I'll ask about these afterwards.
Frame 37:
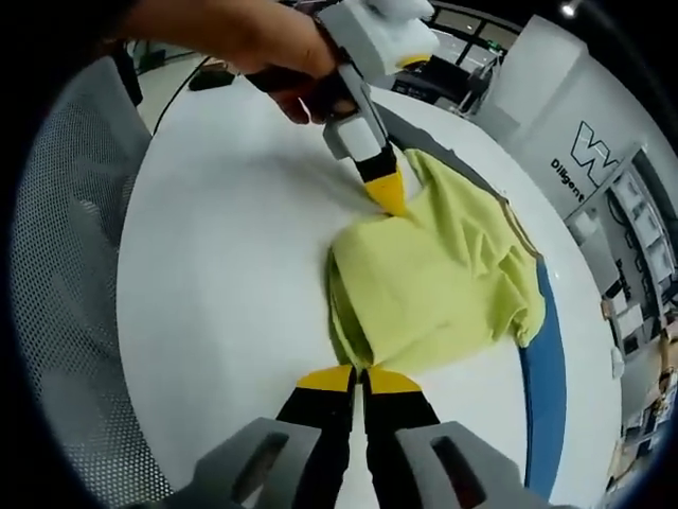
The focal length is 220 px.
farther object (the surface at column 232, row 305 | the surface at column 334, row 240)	surface at column 334, row 240
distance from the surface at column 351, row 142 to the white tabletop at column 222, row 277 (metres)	0.118
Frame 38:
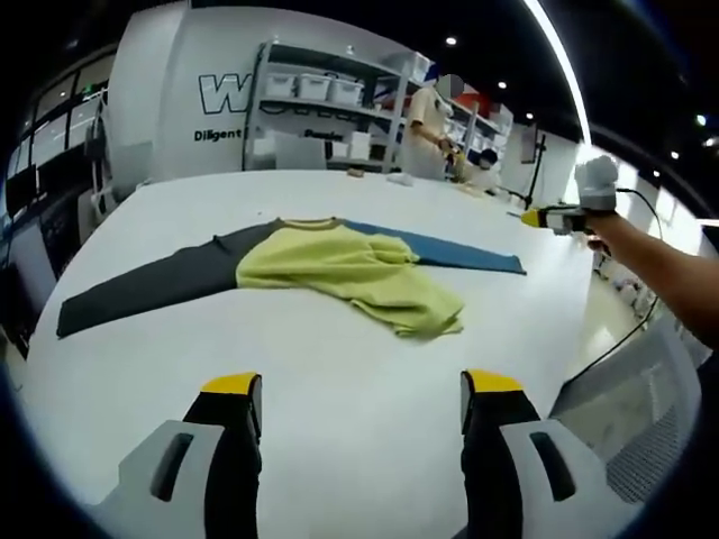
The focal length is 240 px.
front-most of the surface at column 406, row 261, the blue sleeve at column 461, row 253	surface at column 406, row 261
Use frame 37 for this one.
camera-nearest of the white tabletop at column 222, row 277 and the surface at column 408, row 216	white tabletop at column 222, row 277
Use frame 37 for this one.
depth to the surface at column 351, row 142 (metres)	0.130
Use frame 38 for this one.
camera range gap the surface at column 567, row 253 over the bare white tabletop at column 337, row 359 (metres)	0.552
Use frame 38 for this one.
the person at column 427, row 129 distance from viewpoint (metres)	1.395
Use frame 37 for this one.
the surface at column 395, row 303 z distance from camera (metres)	0.137
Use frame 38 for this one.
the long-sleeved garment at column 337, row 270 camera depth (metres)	0.299
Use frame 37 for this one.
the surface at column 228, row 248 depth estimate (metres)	0.133
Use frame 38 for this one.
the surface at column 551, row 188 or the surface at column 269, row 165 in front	surface at column 269, row 165
